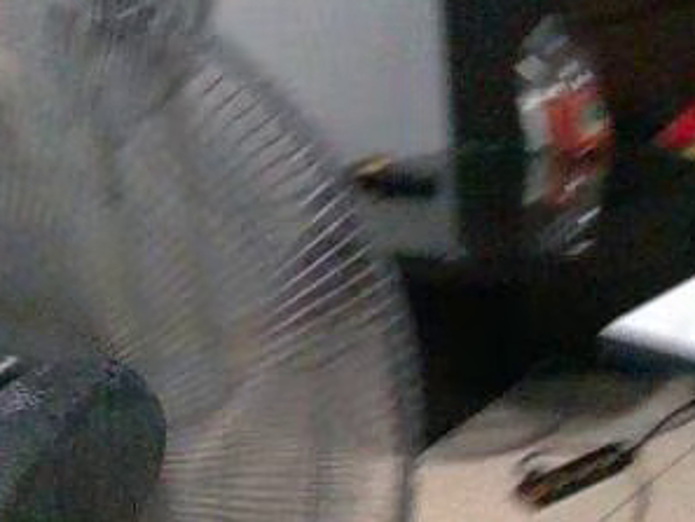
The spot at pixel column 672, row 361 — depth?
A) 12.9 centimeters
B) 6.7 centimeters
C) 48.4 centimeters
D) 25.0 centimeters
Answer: C) 48.4 centimeters
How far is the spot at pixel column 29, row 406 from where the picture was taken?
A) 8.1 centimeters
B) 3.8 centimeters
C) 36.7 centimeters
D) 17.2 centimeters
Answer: A) 8.1 centimeters
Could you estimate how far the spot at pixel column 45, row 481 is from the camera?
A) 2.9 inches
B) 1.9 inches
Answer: A) 2.9 inches
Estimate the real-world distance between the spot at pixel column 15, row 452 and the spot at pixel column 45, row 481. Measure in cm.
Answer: 0.3 centimeters
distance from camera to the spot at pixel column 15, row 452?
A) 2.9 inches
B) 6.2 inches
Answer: A) 2.9 inches
